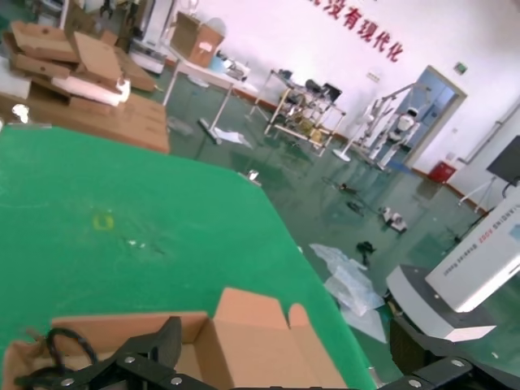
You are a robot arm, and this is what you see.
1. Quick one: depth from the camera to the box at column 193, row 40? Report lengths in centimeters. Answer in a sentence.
The estimated depth of the box at column 193, row 40 from the camera is 244 cm.
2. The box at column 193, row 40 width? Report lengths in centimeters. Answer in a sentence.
Side to side, the width of the box at column 193, row 40 is about 38 cm.
